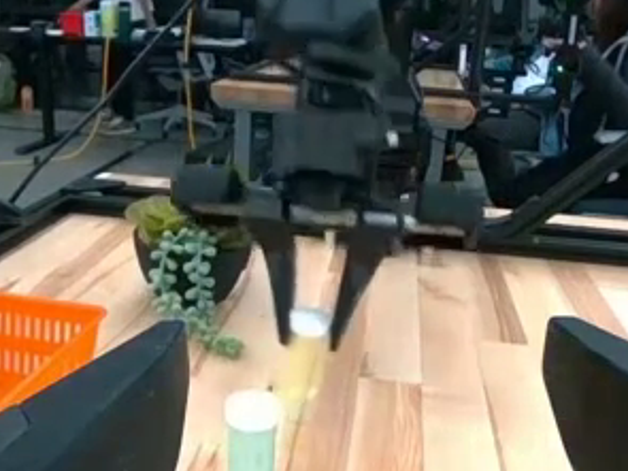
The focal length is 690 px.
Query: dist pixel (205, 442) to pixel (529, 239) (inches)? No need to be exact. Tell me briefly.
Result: As the crow flies, pixel (205, 442) to pixel (529, 239) is 19 inches.
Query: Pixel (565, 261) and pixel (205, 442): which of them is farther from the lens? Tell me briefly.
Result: Comparing pixel (205, 442) and pixel (565, 261), the more distant object is pixel (565, 261).
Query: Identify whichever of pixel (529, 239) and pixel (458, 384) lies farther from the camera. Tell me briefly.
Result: From the camera's viewpoint, the farther of pixel (529, 239) and pixel (458, 384) is pixel (529, 239).
